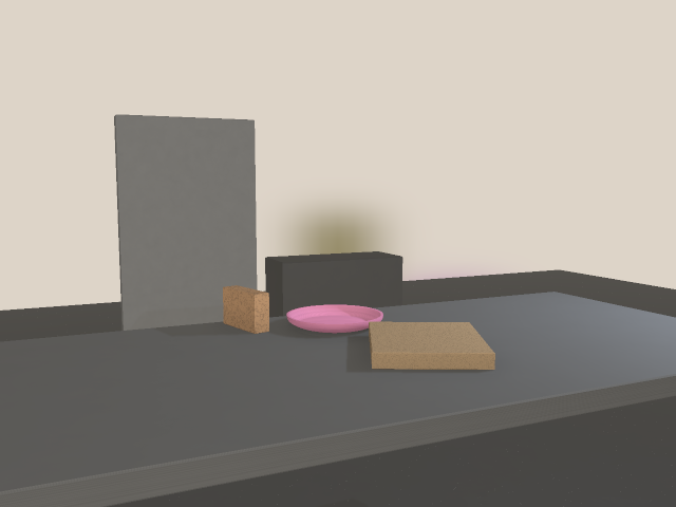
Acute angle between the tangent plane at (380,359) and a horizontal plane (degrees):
90 degrees
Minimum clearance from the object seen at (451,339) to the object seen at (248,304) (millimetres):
166 mm
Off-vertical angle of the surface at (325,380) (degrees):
90 degrees
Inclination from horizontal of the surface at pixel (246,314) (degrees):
90 degrees
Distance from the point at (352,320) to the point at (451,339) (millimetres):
251 mm
